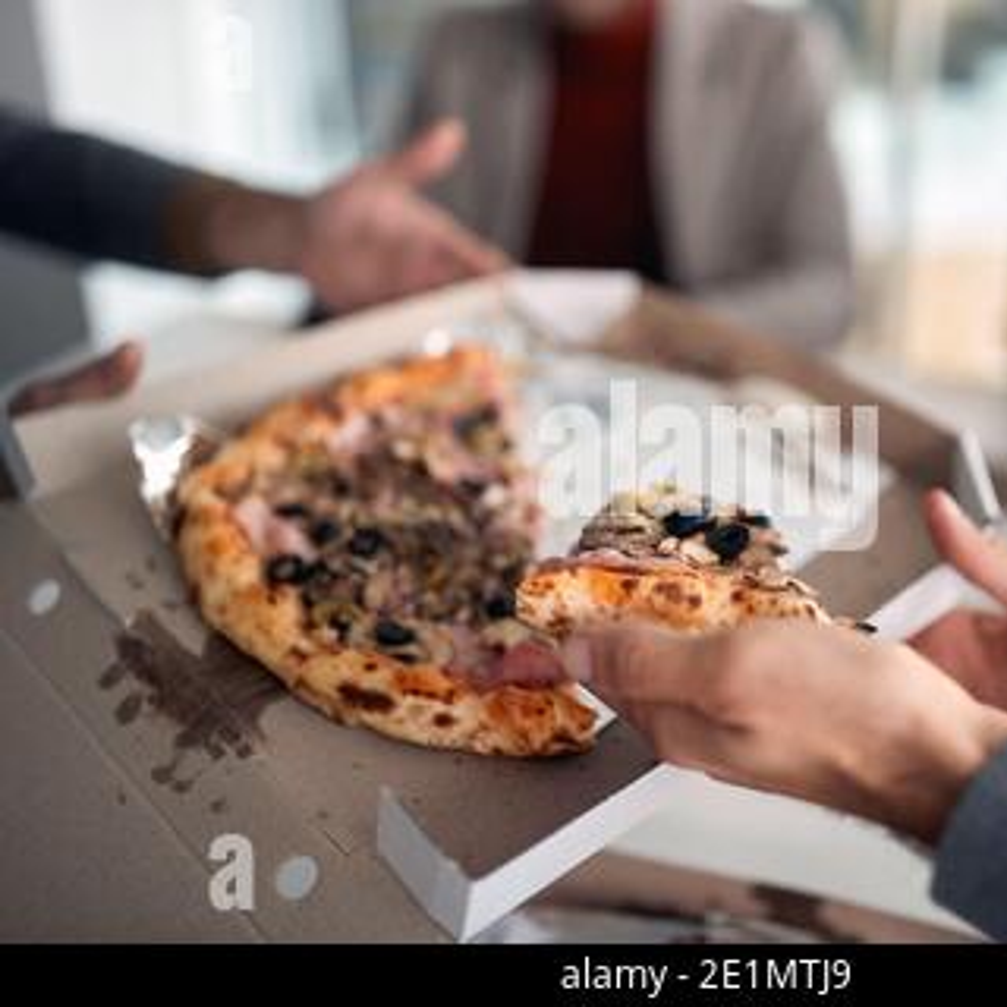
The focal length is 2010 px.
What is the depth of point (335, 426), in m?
1.26
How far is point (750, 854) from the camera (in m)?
1.21
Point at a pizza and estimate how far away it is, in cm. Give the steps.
Position in the image: (385, 558)
Edges: (272, 410), (539, 753)
Apparent span = sqrt((539 - 272)^2 + (753 - 410)^2) = 435 px
Physical span ≈ 25.0 cm
Distance from the camera = focal length * physical span / apparent span = 2010 * 25.0 / 435 = 115.5 cm
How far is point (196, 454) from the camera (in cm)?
121.2
